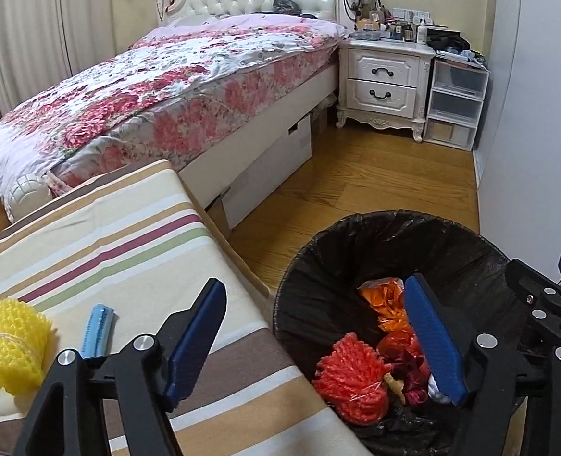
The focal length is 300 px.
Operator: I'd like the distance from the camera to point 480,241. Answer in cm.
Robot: 29.0
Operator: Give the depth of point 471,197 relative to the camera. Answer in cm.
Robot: 117.6
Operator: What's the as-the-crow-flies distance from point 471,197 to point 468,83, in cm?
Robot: 67.5
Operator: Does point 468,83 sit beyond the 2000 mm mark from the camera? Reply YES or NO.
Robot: NO.
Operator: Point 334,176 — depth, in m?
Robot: 1.382
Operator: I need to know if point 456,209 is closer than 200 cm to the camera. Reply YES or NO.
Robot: YES.
